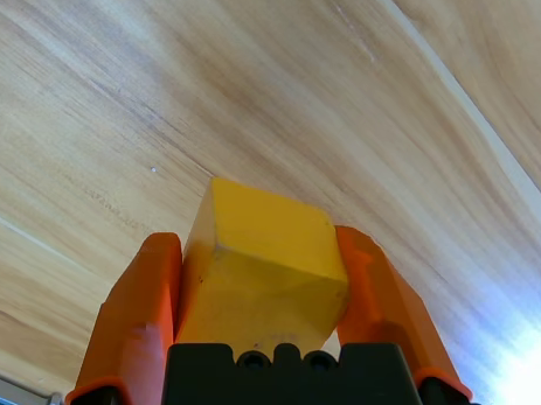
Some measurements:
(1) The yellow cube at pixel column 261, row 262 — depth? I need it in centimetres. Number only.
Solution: 11.5
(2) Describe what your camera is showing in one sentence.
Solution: A yellow block is held between two orange gripper fingers above a light wood-grain surface.
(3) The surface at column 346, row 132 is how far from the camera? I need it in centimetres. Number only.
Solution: 25.0
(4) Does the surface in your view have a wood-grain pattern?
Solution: Yes, the surface has a wood-grain pattern.
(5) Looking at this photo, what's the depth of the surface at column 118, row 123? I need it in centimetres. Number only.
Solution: 22.6
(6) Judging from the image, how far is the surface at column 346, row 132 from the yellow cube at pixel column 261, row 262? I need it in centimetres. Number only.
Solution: 15.1
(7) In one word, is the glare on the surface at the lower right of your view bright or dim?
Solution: Bright
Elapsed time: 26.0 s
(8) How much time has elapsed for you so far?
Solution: The elapsed time is 26.0 s.
